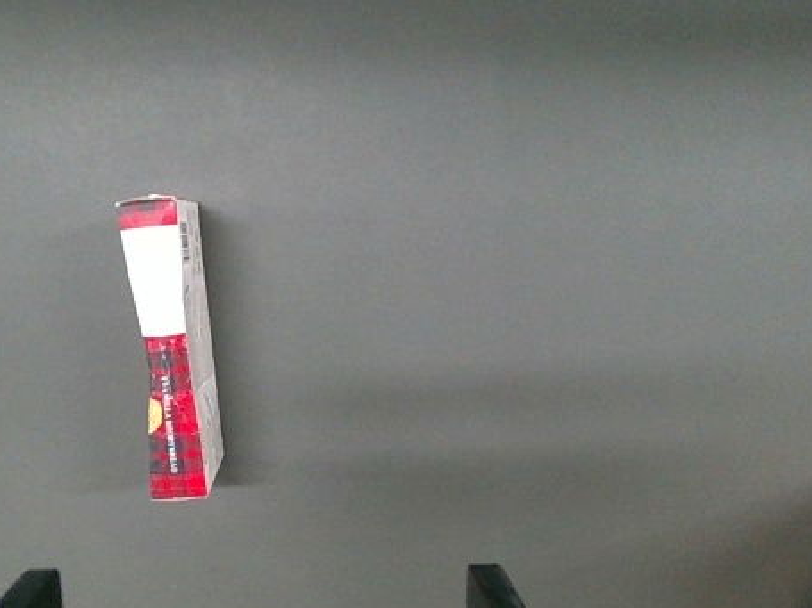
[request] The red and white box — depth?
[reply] It's about 43.3 cm away.
